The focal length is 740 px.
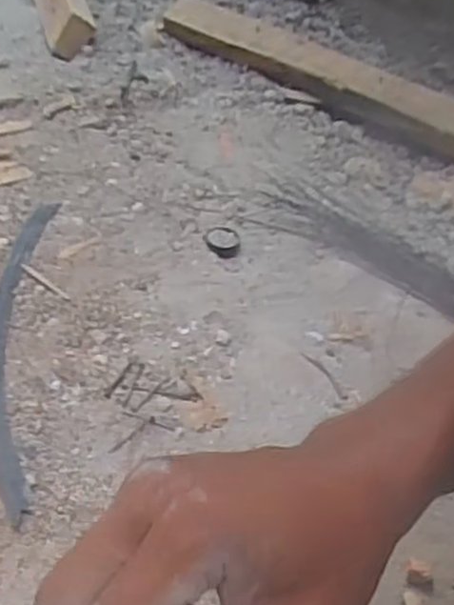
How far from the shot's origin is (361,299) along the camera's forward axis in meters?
0.77

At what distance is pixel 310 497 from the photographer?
0.24 meters

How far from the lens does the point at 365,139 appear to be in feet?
3.49

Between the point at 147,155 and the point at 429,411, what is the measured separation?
0.69 metres

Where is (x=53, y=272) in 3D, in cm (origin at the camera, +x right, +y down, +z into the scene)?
(-18.0, -2.7, 76.9)

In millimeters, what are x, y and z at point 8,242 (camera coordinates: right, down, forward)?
(-235, -61, 796)

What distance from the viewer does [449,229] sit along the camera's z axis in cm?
91.3

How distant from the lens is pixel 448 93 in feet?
3.54

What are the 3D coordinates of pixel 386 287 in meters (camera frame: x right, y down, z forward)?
(0.165, -0.011, 0.792)

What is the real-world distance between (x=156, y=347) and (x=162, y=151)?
1.077 ft

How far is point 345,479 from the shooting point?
0.837 ft

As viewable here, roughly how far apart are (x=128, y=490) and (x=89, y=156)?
0.74 meters

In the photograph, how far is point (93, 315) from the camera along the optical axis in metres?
0.73

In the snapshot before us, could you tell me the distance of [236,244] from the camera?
0.84 metres

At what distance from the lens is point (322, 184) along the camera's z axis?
0.94 metres
